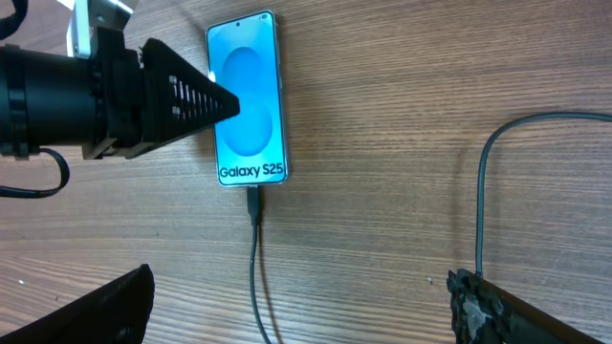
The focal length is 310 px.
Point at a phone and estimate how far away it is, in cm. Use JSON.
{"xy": [241, 38], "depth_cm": 26.9}
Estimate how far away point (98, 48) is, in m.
0.17
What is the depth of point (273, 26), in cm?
25.9
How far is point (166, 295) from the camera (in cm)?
32.3
